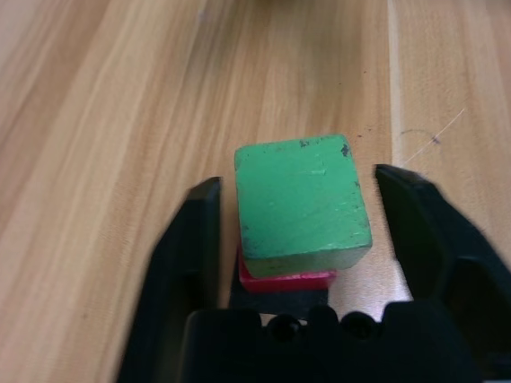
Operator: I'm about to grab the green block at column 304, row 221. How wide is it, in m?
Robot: approx. 0.044m
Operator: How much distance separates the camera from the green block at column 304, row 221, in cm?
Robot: approx. 12.3cm
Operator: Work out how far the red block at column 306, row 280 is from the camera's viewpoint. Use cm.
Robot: approx. 15.3cm
